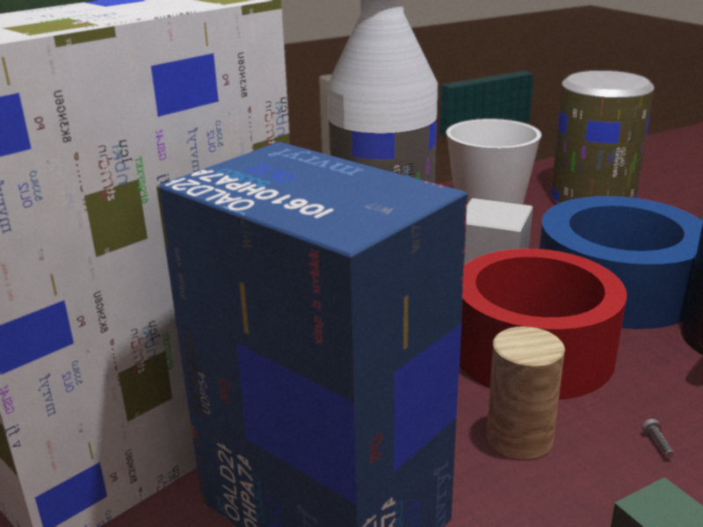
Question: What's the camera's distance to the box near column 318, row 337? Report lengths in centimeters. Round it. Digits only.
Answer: 27

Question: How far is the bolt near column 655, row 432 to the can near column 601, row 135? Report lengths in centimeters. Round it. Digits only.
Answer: 31

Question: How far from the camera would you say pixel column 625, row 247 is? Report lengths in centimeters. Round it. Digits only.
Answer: 58

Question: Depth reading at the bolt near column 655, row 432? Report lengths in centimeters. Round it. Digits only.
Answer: 41

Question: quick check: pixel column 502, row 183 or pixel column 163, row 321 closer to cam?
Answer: pixel column 163, row 321

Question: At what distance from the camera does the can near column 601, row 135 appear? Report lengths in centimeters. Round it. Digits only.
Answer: 64

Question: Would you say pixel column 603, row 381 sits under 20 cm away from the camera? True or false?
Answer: False

